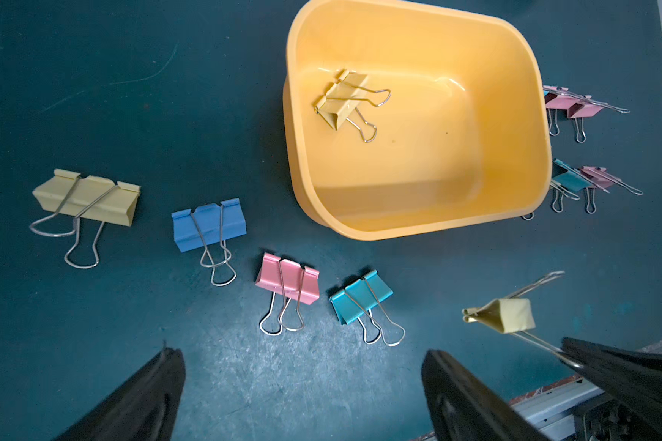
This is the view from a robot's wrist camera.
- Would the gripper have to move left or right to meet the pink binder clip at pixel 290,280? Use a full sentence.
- To center on the pink binder clip at pixel 290,280, the arm must translate left.
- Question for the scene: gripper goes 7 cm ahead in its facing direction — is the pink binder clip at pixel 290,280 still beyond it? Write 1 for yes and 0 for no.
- 1
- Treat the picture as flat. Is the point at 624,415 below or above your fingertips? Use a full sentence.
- In the picture, the point at 624,415 is below the fingertips.
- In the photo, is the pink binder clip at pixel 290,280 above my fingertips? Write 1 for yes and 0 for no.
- 1.
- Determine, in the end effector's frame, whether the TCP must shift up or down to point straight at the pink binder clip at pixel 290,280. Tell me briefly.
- The gripper should go down.
